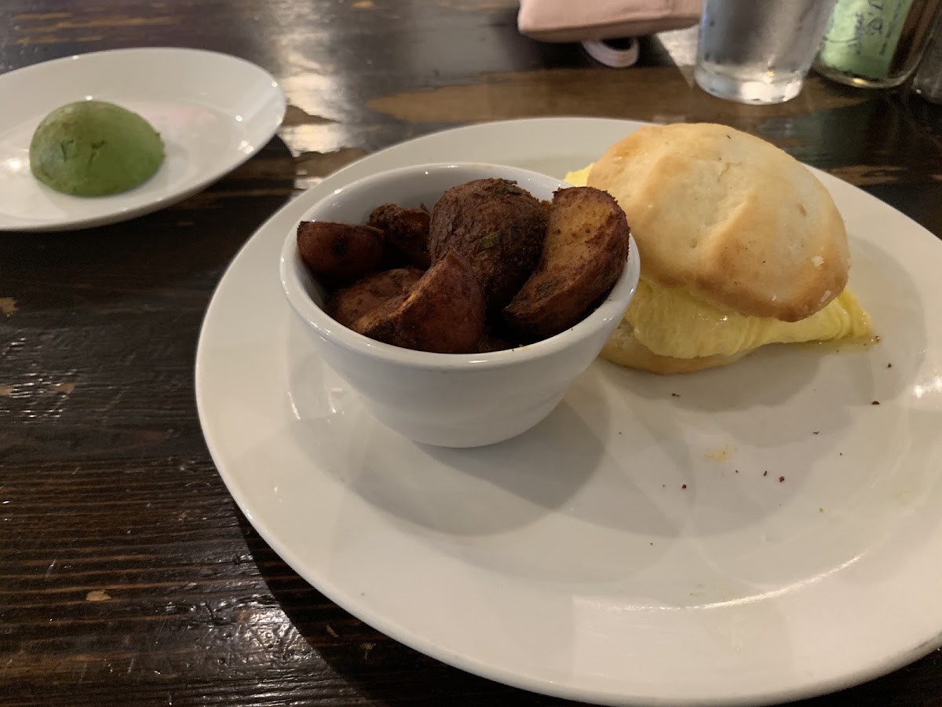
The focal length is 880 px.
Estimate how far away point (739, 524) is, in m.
0.266
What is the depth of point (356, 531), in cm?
25.6
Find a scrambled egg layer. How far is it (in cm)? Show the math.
Pixel: (724, 326)
Edges: (633, 303), (867, 335)
Apparent size = √((867 - 633)² + (335 - 303)²) = 236 px
True size ≈ 8.5 cm
Depth = focal length × true size / apparent size = 880 × 8.5 / 236 = 31.7 cm
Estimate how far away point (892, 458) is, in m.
0.282
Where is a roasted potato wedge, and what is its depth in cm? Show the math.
Pixel: (571, 262)
Edges: (532, 335), (607, 194)
Apparent size = √((607 - 532)² + (335 - 194)²) = 160 px
True size ≈ 4.7 cm
Depth = focal length × true size / apparent size = 880 × 4.7 / 160 = 25.9 cm
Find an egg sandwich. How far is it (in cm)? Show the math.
Pixel: (724, 248)
Edges: (617, 143), (840, 338)
Apparent size = √((840 - 617)² + (338 - 143)²) = 296 px
True size ≈ 10.5 cm
Depth = focal length × true size / apparent size = 880 × 10.5 / 296 = 31.2 cm
